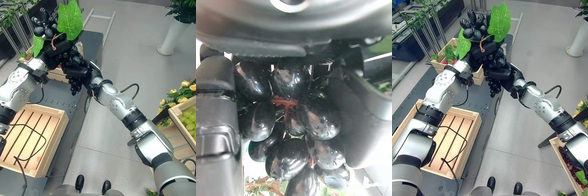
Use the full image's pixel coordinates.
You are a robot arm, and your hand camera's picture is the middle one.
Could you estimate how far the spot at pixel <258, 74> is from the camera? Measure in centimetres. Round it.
The camera is 6 centimetres from the spot at pixel <258, 74>.
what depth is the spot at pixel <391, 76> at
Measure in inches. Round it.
Close to 2 inches.
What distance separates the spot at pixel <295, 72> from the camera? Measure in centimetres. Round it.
Approximately 6 centimetres.
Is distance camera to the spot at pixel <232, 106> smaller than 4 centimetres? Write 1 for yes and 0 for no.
0
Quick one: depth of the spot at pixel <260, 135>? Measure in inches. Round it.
About 3 inches from the camera.
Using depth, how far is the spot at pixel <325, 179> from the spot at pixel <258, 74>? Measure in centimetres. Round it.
8 centimetres
